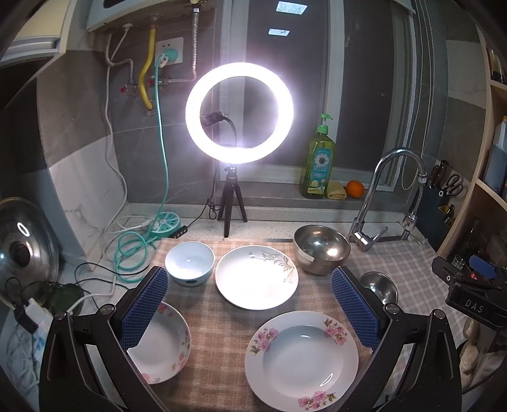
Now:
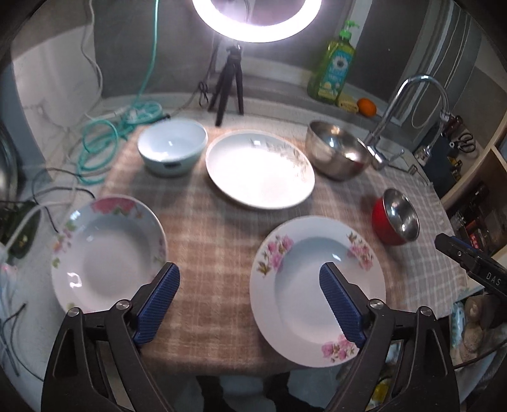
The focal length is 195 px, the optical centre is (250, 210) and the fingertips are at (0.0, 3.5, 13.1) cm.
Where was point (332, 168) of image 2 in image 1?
[314, 268]
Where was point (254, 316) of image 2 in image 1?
[247, 378]
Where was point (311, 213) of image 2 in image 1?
[296, 307]
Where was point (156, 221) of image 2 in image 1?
[183, 319]
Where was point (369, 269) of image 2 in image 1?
[343, 343]
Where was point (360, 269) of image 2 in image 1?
[335, 344]
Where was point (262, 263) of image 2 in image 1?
[253, 346]
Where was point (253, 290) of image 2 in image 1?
[247, 363]
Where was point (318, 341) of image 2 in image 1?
[296, 396]
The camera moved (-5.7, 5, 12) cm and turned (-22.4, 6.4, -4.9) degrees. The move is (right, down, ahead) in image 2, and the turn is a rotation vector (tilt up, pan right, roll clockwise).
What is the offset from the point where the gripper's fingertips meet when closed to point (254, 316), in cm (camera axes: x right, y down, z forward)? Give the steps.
Same point in image 1: (247, 378)
Lens distortion: too large to triangulate
Depth ≈ 18.5 cm
Right of the camera ≈ 0.5 cm
Down from the camera ≈ 11.3 cm
From the fingertips = (right, down, depth) − fingertips = (0.5, 11.3, 18.5) − (0.0, 3.5, 13.1) = (0.5, 7.8, 5.4) cm
If I closed now, would that point be between the fingertips? no
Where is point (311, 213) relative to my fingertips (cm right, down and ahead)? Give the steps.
Same point in image 1: (296, 307)
Lens distortion: too large to triangulate
Depth ≈ 30.9 cm
Right of the camera ≈ 10.0 cm
Down from the camera ≈ 0.5 cm
From the fingertips = (right, down, depth) − fingertips = (10.0, 0.5, 30.9) − (0.0, 3.5, 13.1) = (10.0, -3.0, 17.8) cm
If I closed now, would that point be between the fingertips? no
